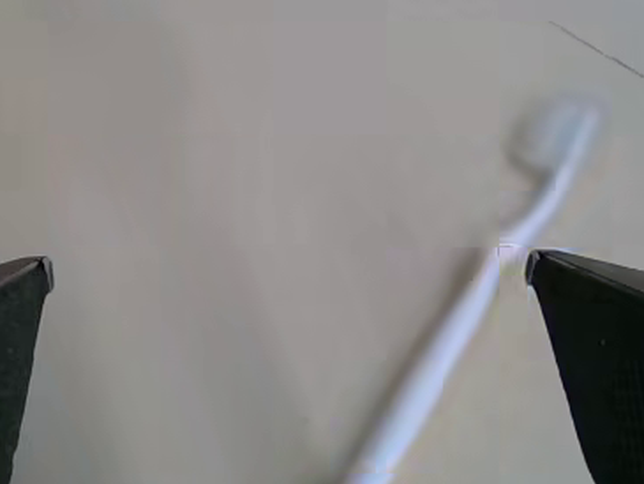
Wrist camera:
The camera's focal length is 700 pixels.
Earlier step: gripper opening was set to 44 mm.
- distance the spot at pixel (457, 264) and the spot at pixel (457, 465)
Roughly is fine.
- Roughly 61 millimeters
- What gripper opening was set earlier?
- The gripper opening was set to 44 mm.
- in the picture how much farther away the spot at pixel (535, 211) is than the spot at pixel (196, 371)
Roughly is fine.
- Roughly 41 millimeters
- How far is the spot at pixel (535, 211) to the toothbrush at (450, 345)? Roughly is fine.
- Roughly 60 millimeters
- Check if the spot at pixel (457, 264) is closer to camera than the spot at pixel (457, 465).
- No
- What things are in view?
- A white toothbrush-like object, a pale surface and two dark gripper jaws.
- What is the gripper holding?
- Nothing, its jaws are open
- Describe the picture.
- A blurry white toothbrush-like object lies diagonally on a plain pale surface, with dark gripper jaws at the left and right edges.
